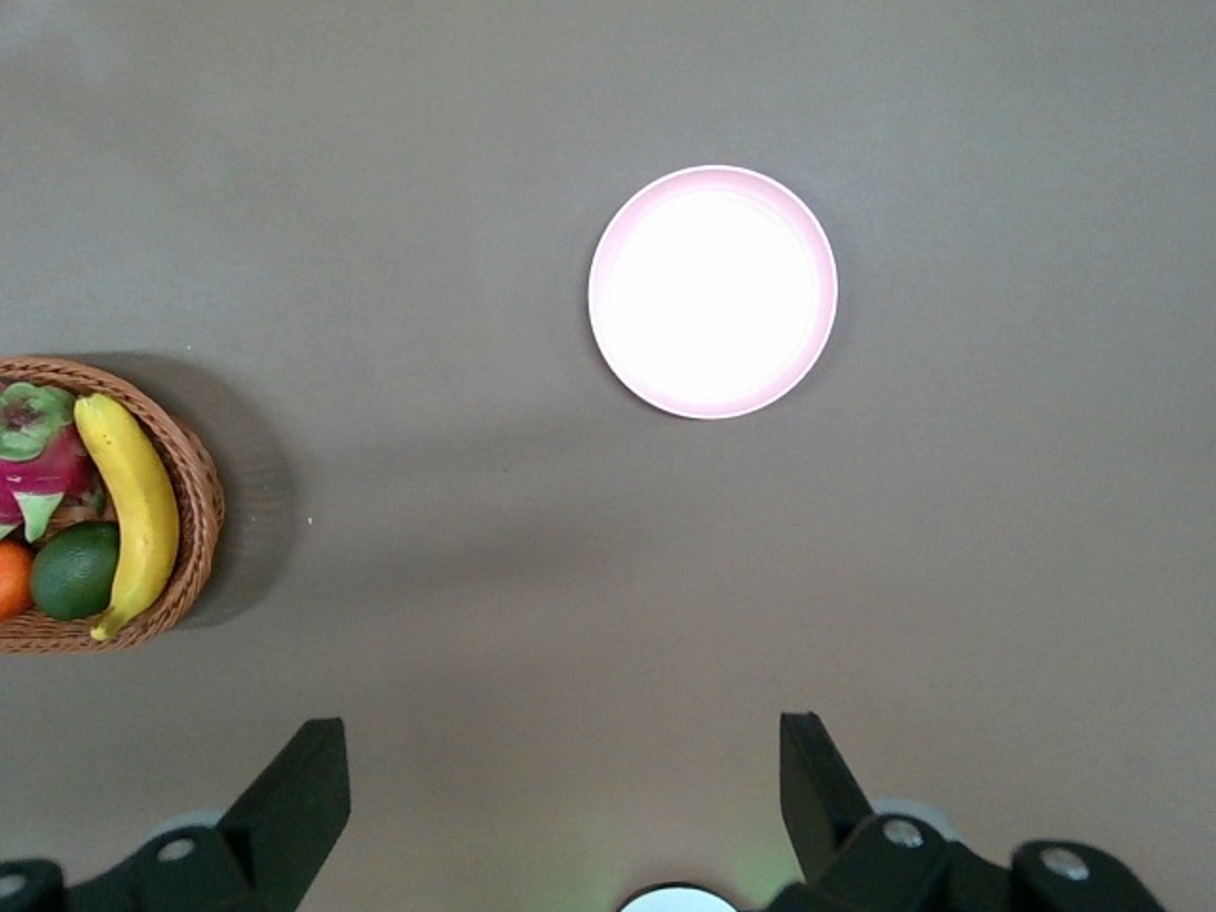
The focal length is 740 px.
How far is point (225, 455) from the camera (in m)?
0.636
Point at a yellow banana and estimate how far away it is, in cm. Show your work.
Position in the image: (130, 502)
Edges: (122, 405), (137, 613)
Apparent size = sqrt((137 - 122)**2 + (613 - 405)**2) = 209 px
Actual size ~ 16.7 cm
Depth = focal length * actual size / apparent size = 740 * 16.7 / 209 = 59.1 cm
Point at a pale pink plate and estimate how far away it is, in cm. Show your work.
Position in the image: (715, 289)
Edges: (712, 166), (712, 418)
Apparent size = 418 - 166 = 252 px
Actual size ~ 19.7 cm
Depth = focal length * actual size / apparent size = 740 * 19.7 / 252 = 57.8 cm
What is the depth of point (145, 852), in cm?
10.2
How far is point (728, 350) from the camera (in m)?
0.597
